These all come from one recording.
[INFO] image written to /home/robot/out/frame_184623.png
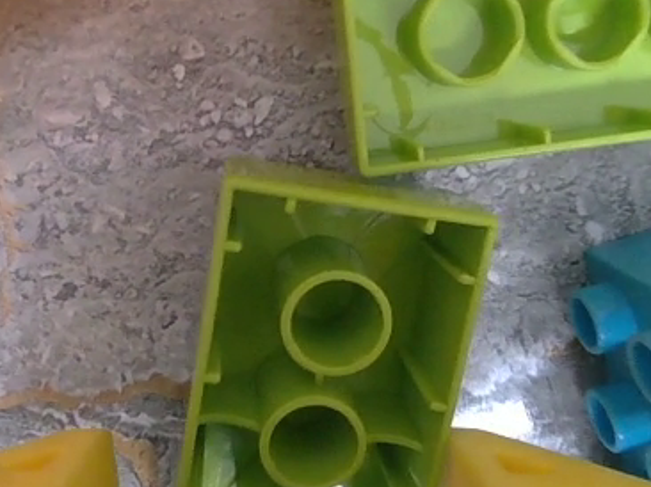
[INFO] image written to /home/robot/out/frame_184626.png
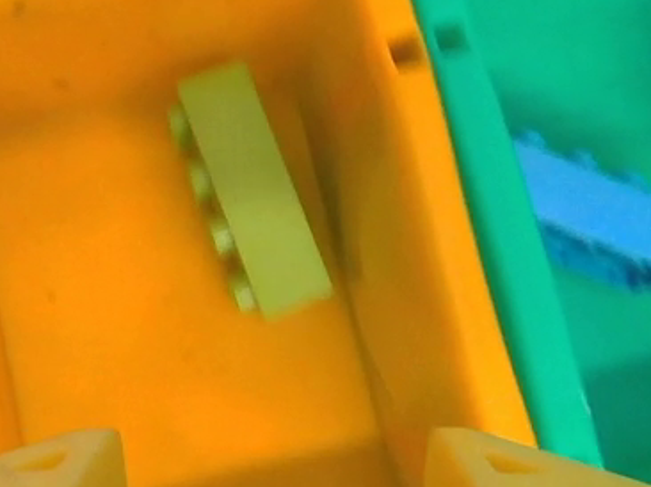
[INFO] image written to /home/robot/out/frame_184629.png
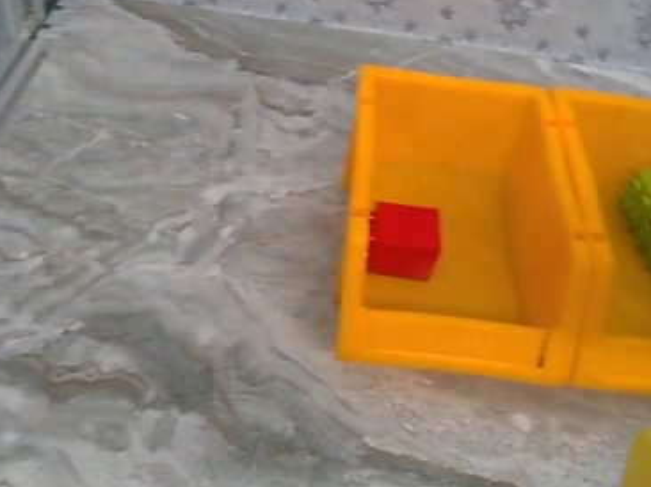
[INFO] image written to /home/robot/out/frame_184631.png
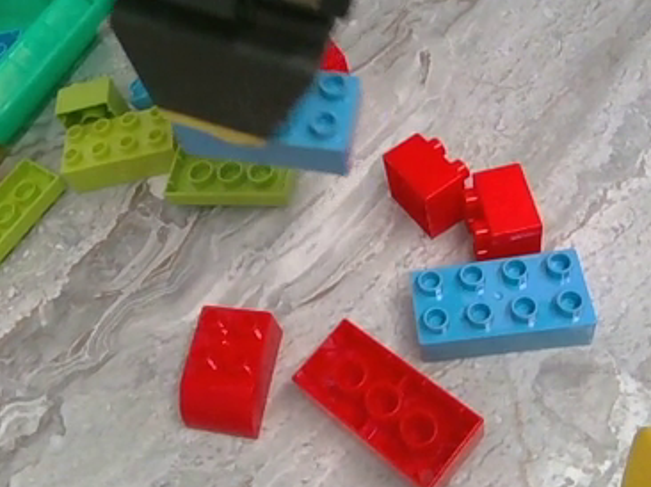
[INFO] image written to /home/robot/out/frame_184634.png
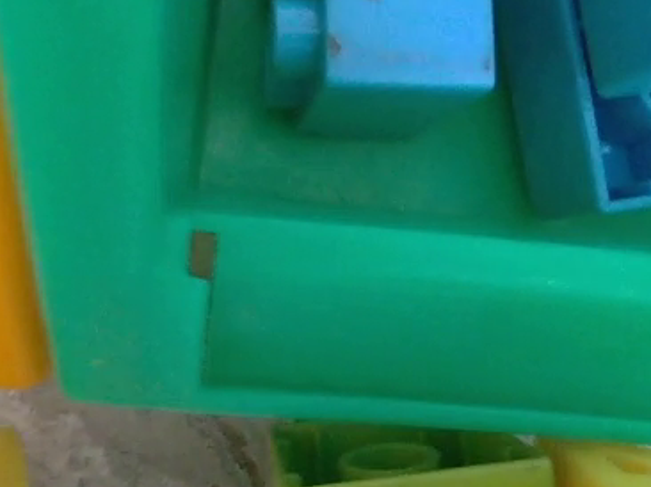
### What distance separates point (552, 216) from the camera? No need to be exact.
around 10 cm

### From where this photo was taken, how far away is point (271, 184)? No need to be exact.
around 10 cm

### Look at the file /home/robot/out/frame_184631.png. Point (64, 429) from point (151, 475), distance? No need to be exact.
around 5 cm

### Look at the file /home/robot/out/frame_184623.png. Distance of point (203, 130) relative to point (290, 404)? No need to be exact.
around 4 cm

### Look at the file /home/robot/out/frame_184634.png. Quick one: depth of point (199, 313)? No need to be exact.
around 6 cm

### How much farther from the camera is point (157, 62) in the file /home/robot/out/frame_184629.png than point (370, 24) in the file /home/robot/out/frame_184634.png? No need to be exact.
46 cm

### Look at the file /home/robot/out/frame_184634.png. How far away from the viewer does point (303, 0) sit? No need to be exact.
around 8 cm

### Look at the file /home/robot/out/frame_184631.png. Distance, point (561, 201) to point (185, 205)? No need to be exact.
around 18 cm

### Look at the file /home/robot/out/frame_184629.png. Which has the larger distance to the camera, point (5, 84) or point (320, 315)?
point (5, 84)

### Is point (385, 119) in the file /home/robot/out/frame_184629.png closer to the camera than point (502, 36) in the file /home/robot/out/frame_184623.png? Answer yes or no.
no

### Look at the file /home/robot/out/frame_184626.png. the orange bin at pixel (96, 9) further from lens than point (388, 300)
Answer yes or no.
no

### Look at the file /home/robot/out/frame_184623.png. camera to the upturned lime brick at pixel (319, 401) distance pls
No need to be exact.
around 9 cm

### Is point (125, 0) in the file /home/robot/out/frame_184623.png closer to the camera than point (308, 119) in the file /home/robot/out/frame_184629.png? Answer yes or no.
yes

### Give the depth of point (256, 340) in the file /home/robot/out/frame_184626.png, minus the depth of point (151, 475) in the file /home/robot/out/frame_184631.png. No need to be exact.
-8 cm

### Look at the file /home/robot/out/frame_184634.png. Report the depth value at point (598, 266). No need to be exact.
around 7 cm

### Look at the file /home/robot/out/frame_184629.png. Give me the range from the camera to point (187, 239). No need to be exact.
around 44 cm

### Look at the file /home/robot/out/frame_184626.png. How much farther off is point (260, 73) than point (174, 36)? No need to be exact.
around 3 cm

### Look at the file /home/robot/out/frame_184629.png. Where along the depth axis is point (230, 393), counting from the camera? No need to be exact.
around 37 cm

